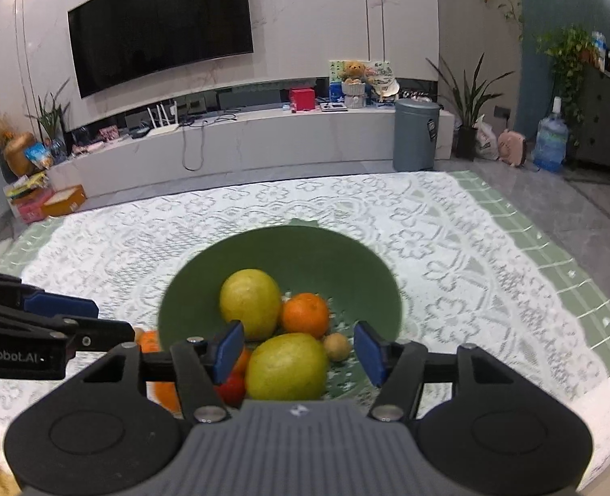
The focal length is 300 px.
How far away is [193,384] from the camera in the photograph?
67 millimetres

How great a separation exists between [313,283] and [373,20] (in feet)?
6.139

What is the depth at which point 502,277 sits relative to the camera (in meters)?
0.330

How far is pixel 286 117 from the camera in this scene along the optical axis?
1.559 meters

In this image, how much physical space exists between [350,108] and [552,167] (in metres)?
1.615

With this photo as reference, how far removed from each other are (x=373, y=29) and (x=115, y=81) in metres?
1.647

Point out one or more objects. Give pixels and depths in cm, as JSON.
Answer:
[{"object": "yellow-green fruit", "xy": [287, 367], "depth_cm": 19.9}, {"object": "small brown fruit", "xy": [336, 347], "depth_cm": 25.4}]

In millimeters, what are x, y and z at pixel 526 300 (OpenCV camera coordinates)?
(275, 63, 296)

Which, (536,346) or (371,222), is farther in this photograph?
(371,222)

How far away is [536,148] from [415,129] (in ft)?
4.077

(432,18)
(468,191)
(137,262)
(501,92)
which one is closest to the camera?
(137,262)

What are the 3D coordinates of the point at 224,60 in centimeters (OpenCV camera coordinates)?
(-48.4, -114.1, 153.2)

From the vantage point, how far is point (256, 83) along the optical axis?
165.9 cm

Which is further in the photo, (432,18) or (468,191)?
(432,18)

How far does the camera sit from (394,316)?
21.7cm

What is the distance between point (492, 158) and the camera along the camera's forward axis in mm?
1761

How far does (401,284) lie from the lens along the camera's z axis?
341 millimetres

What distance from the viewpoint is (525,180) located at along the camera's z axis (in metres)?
1.536
